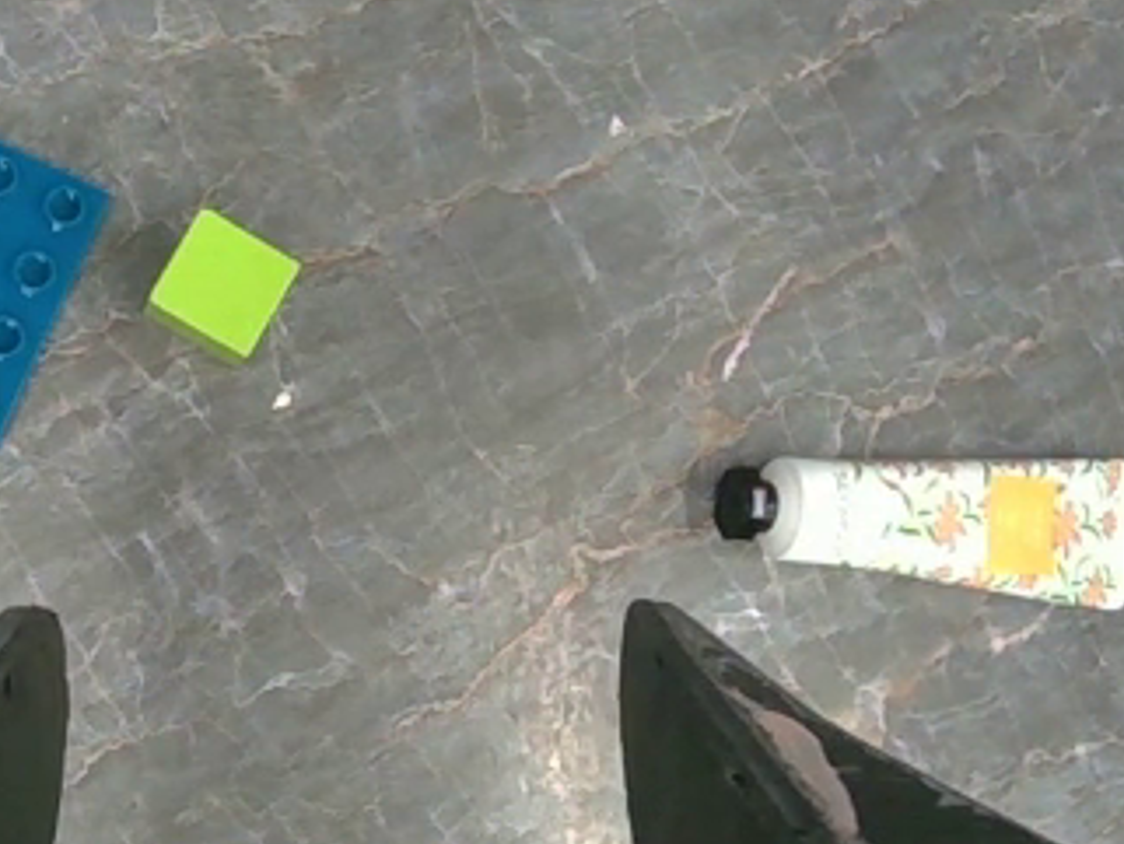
(1) If the photo were mistakenly rotated 180 degrees and then flipped left-to-right, which side of centre would the cream tube be on, left or right?
Solution: right
(2) If this photo were printed on thin paper and viewed through the back against a light, would the green brick at [225, 281] appear to the left or right of the cream tube?
Solution: right
(3) Reading the image from its top edge downward, does the cream tube come after the green brick at [225, 281]?
Solution: yes
(4) If the goal is to get the green brick at [225, 281] nearer the photo's vertical midline, should I tap its right or left side?
Solution: left
